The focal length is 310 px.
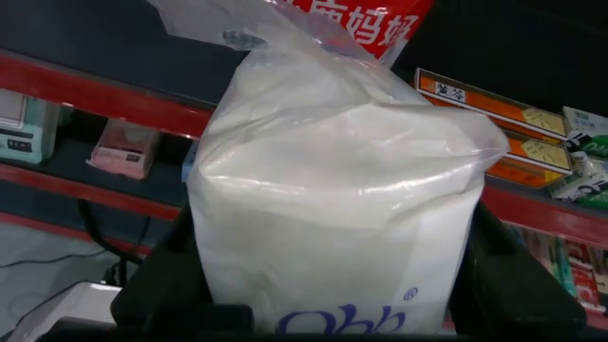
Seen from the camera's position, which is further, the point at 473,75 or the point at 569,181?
the point at 473,75

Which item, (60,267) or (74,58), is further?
(60,267)

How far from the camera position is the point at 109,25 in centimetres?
35.8

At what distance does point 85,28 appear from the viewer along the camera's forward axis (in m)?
0.349

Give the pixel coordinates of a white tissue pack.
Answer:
(332, 180)

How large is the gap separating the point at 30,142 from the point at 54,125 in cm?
5.6

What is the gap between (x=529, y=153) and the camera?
32.8cm

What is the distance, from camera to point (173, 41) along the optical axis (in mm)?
365

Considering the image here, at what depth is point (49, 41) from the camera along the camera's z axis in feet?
1.093

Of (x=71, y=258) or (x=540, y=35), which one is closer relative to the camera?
(x=540, y=35)

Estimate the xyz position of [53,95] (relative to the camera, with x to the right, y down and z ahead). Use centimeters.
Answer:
(-27.7, -8.6, 34.5)

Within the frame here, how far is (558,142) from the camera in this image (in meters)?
0.367

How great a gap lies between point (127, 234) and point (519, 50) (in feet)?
3.672

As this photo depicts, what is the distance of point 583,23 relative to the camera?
19.13 inches

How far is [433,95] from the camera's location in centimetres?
34.1

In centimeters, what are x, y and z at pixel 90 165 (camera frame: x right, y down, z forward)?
(-47.7, -1.4, 69.9)

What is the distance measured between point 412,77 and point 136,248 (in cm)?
99.2

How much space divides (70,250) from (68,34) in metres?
0.964
